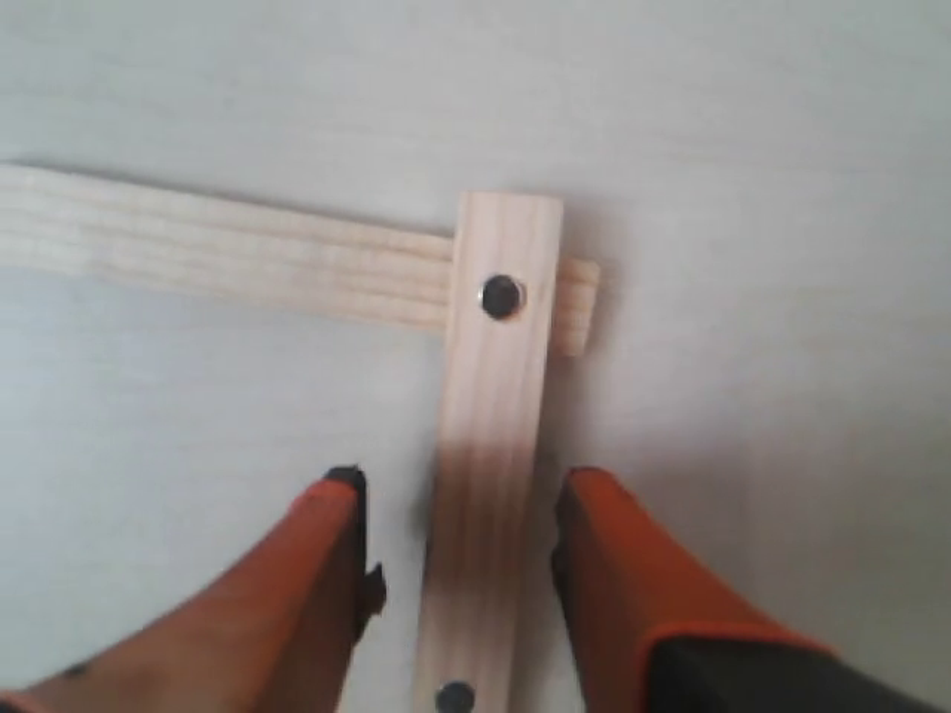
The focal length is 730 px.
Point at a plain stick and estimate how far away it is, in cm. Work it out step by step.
Position in the image: (225, 254)
Opposite edges: (215, 296), (230, 200)
Span in the image = √((230 - 215)² + (296 - 200)²) = 97 px
Real span ≈ 1.6 cm
Distance = focal length × real span / span in the image = 730 × 1.6 / 97 = 12.0 cm
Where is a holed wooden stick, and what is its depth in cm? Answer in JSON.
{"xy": [498, 432], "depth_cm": 12.3}
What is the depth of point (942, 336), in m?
0.141
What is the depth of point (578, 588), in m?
0.109
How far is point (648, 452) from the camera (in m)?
0.139
